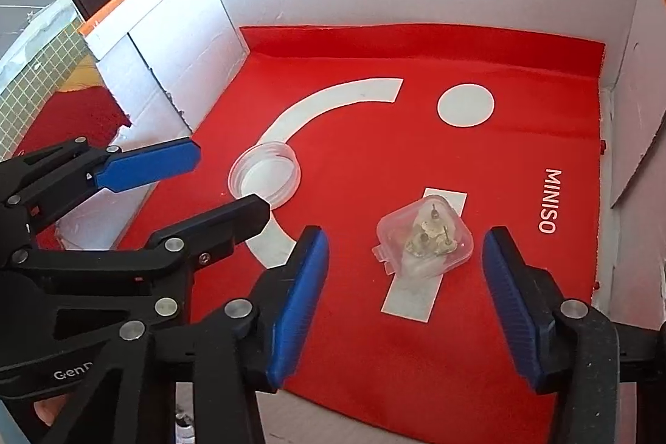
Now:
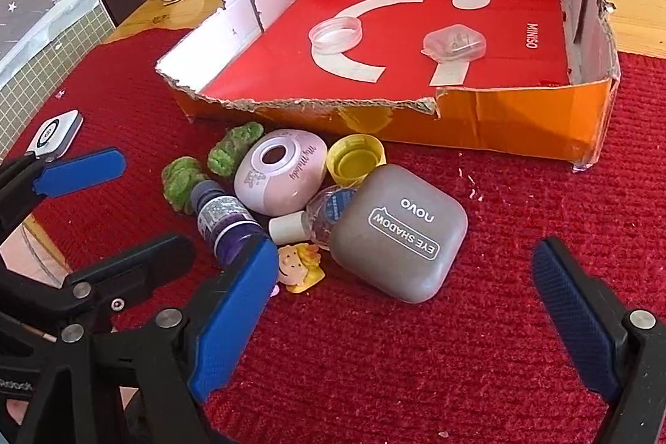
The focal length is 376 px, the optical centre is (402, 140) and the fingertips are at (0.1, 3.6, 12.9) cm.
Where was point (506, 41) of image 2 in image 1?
[510, 210]
